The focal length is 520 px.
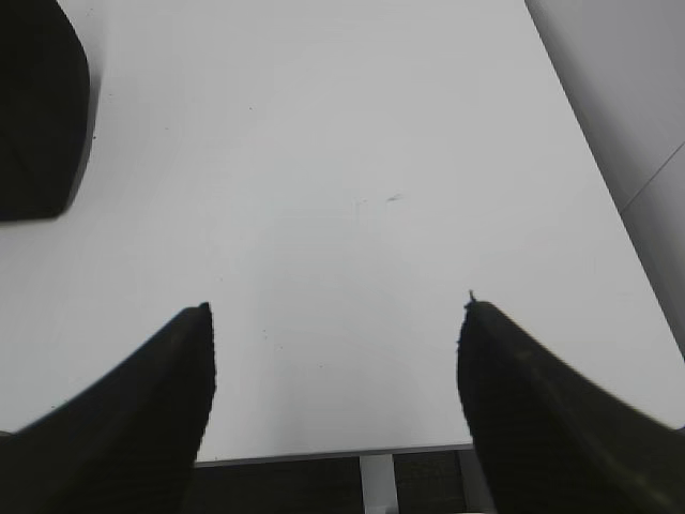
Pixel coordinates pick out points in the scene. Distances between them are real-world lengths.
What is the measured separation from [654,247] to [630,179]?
6.2 cm

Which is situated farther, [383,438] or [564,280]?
[564,280]

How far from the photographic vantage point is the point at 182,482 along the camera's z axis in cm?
9.9

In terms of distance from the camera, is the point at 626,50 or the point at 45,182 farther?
the point at 626,50

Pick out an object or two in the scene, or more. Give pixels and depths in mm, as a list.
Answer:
- white leg (378, 482): 922 mm
- bag (39, 107): 341 mm

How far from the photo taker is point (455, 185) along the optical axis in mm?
404

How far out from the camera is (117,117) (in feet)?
1.379

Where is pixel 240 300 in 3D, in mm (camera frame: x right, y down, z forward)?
(-68, 41, 343)

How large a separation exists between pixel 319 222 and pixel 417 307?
0.094m

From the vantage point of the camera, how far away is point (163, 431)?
0.290 ft

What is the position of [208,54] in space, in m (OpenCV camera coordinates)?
(-0.120, -0.162, 0.465)

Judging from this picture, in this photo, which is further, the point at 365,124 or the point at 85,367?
the point at 365,124

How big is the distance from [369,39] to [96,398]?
46.3cm

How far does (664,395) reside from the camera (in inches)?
12.87

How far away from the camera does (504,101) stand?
456 millimetres

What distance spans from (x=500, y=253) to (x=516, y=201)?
5.0cm

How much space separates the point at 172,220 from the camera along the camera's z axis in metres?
0.373

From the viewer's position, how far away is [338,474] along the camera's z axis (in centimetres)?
92.5
